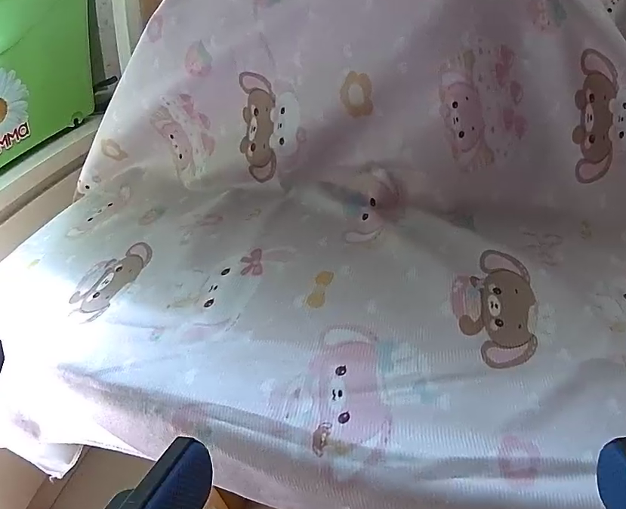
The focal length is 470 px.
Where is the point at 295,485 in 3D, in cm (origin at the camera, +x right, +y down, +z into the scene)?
(-1.1, 10.0, 18.6)

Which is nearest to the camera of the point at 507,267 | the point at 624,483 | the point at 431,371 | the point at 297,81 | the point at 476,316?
the point at 624,483

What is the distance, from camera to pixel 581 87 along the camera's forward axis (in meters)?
0.269

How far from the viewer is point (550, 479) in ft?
0.511

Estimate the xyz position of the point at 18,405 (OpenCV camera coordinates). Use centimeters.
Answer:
(-25.9, 11.6, 32.3)

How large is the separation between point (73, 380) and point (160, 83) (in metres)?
0.258

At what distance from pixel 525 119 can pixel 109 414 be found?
12.91 inches

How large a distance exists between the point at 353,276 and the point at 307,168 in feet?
0.395

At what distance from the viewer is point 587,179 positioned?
299 millimetres

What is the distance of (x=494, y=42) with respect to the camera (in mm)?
273

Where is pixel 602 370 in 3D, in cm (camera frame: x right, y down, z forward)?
(14.7, 5.8, 19.8)

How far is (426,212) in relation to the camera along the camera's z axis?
13.53 inches

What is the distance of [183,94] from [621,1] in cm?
39.3

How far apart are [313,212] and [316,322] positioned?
12.8 cm

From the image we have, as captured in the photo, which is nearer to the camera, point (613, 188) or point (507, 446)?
point (507, 446)

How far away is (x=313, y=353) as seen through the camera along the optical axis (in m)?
0.239

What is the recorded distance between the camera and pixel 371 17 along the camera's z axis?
0.295 meters

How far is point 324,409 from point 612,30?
1.025 feet

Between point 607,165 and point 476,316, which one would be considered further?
point 607,165

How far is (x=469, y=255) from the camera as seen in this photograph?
29.2 cm

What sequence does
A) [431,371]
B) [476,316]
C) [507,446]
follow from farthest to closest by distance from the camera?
[476,316] > [431,371] > [507,446]

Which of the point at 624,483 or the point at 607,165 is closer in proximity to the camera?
the point at 624,483

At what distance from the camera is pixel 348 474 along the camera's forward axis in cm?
17.8
